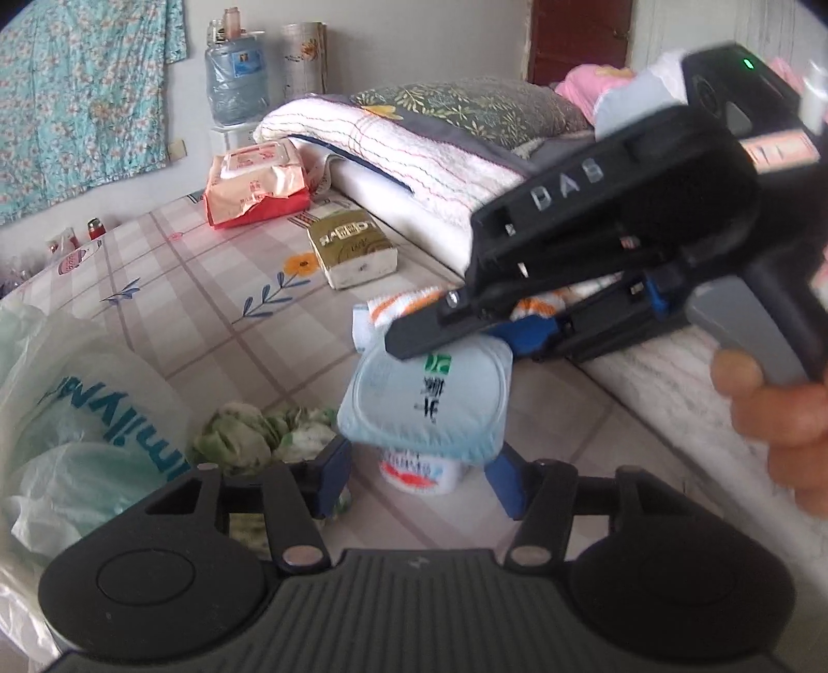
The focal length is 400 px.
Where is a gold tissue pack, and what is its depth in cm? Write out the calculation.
Location: (352, 249)
Endpoints: (318, 259), (385, 235)
Size in the image = sqrt((385 - 318)^2 + (259 - 235)^2) = 71 px
Real size ≈ 5.4 cm
Distance from the camera = focal length * real size / size in the image = 400 * 5.4 / 71 = 30.4 cm
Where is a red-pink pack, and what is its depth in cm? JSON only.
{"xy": [254, 181], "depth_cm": 35.6}
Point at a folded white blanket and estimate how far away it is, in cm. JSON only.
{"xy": [414, 161], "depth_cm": 33.8}
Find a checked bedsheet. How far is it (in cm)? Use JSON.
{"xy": [207, 290], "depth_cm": 30.3}
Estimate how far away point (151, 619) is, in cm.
4.0
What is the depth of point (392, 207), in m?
0.371
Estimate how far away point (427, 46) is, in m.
1.750
